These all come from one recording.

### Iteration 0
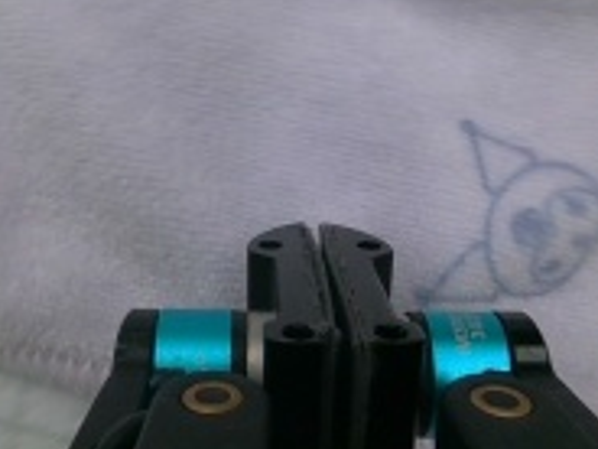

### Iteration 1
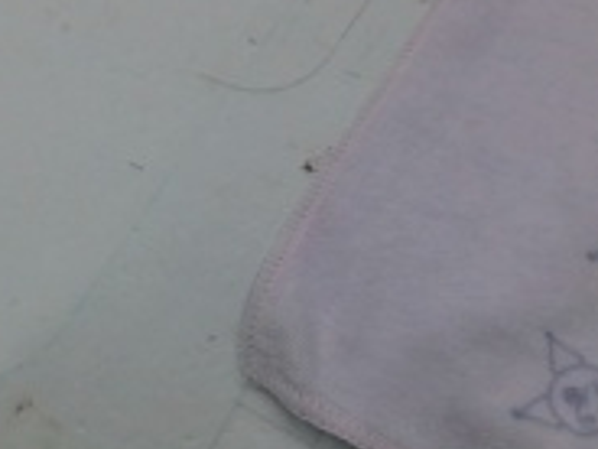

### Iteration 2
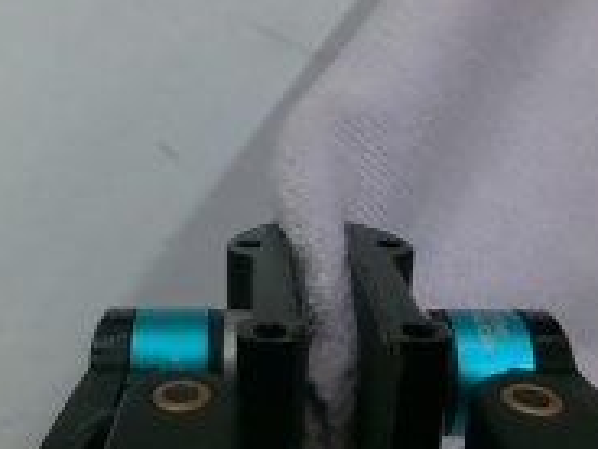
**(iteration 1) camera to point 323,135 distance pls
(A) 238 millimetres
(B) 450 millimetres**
A

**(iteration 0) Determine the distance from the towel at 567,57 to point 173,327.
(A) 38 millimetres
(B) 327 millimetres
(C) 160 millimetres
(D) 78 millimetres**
D

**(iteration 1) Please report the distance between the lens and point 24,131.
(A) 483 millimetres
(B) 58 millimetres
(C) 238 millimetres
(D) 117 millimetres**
C

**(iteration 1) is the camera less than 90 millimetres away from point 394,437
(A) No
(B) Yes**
A

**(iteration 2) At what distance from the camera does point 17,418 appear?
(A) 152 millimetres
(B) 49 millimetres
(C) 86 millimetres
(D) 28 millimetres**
A

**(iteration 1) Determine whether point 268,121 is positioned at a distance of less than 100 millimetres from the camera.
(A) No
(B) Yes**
A

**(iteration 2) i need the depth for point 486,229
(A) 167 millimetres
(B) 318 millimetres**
A

